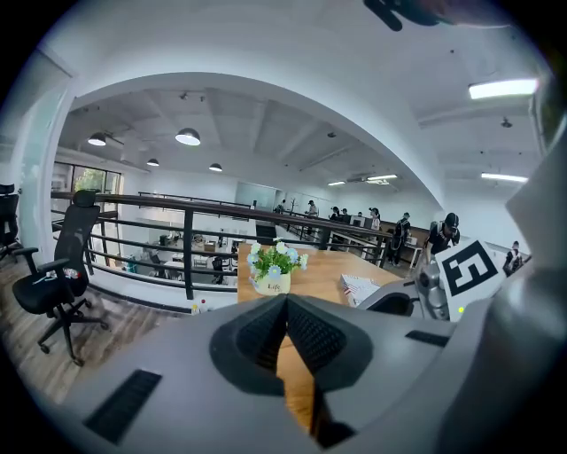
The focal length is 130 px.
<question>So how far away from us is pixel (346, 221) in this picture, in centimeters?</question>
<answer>roughly 309.9 cm</answer>
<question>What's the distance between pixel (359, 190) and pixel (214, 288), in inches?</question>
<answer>roughly 238.5 in</answer>
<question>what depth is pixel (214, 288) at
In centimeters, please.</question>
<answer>roughly 112.1 cm</answer>
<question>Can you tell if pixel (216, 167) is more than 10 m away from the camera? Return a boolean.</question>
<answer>false</answer>
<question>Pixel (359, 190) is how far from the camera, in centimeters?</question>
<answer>roughly 518.5 cm</answer>
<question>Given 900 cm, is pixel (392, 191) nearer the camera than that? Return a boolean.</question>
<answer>true</answer>
